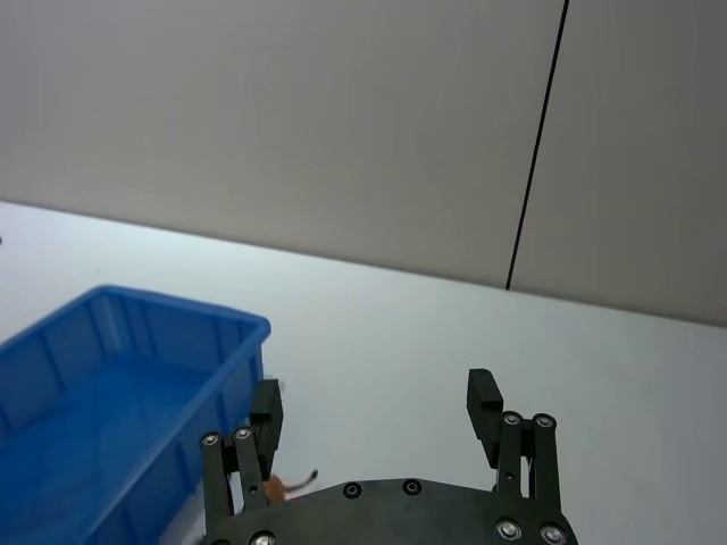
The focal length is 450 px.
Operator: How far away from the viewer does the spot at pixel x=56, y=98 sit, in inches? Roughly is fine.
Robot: 25 in
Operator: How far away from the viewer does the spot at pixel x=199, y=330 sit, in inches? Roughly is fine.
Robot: 15 in
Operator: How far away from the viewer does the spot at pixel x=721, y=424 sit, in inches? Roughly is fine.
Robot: 15 in
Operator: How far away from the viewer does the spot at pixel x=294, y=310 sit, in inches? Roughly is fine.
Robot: 20 in
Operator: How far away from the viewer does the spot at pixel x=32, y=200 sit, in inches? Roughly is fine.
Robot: 29 in
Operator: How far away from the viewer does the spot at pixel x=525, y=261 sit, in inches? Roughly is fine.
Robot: 21 in
